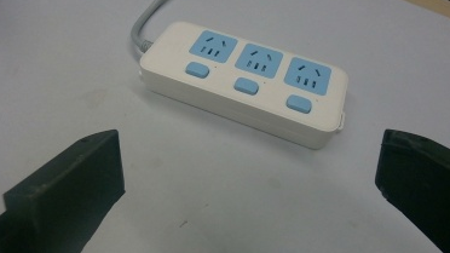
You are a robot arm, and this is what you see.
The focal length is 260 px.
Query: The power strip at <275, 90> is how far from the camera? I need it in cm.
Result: 20.4 centimeters or so.
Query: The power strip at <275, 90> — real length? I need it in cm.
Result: Approximately 16.5 centimeters.
